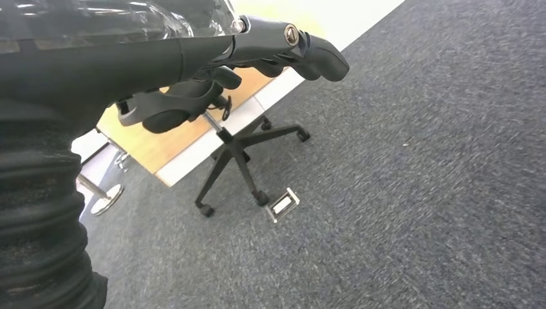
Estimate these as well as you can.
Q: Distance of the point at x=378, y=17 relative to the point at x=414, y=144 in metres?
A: 0.620 metres
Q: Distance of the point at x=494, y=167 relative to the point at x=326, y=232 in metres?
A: 0.295 metres
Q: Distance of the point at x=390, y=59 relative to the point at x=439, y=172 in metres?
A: 0.407 metres
